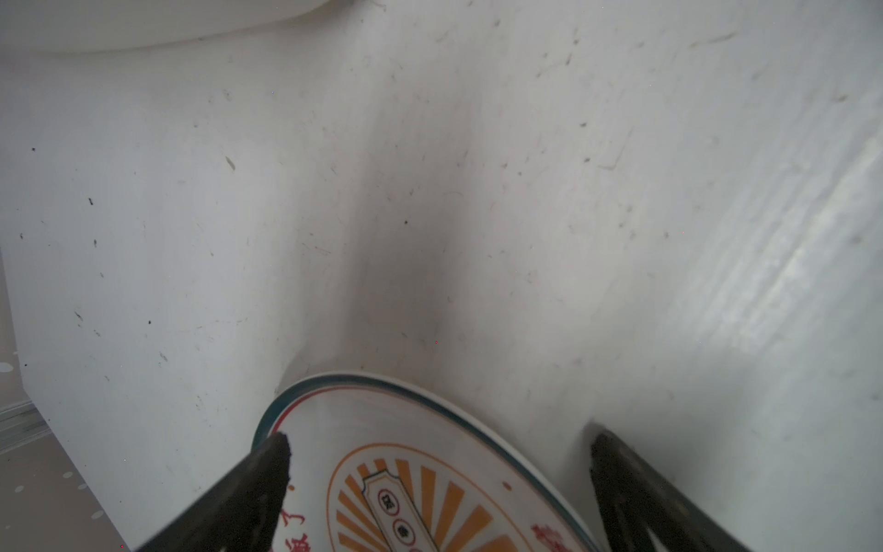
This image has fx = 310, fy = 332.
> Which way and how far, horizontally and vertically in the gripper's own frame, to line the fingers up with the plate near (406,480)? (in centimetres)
1.3 centimetres to the left, then 4.1 centimetres down
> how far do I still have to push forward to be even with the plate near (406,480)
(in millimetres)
16 millimetres
